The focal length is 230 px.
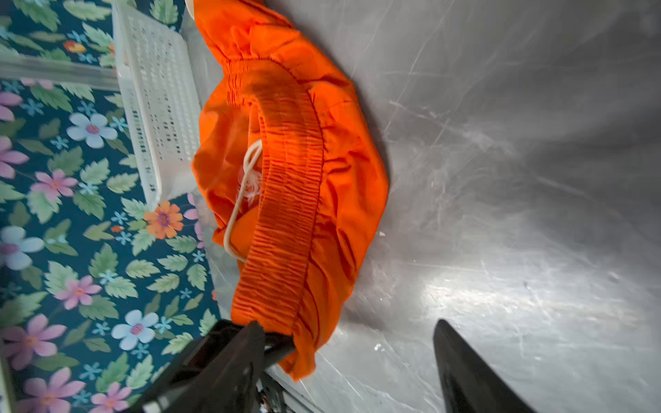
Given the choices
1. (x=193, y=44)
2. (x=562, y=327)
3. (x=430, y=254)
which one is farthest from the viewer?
(x=193, y=44)

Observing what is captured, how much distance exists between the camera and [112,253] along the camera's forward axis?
60.2 centimetres

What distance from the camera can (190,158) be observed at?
1.484ft

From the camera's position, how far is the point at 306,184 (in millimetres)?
192

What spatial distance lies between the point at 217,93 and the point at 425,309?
0.323 meters

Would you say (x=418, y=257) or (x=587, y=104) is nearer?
(x=587, y=104)

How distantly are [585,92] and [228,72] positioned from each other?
31.9 cm

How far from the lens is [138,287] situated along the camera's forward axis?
0.626 metres

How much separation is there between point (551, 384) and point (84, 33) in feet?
3.000

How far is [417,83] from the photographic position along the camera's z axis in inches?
6.30

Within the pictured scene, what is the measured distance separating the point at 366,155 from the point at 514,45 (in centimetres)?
10.4

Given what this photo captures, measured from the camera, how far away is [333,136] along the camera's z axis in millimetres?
192

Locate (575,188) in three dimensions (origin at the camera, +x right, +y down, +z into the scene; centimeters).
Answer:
(11.4, -0.5, 11.4)

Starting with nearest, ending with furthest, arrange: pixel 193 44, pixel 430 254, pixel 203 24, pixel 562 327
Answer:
pixel 562 327
pixel 430 254
pixel 203 24
pixel 193 44

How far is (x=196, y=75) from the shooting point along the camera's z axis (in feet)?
1.592

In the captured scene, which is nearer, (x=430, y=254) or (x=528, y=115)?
(x=528, y=115)

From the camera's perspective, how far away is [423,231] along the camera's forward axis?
175 millimetres

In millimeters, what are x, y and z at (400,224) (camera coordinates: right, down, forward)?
(45, 18, 189)

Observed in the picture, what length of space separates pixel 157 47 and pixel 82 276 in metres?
0.545

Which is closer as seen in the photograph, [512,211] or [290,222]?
[512,211]

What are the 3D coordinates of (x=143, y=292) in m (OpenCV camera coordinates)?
(-0.554, 0.237, 0.632)

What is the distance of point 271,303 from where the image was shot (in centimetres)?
17.0

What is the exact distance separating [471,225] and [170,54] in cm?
60.2
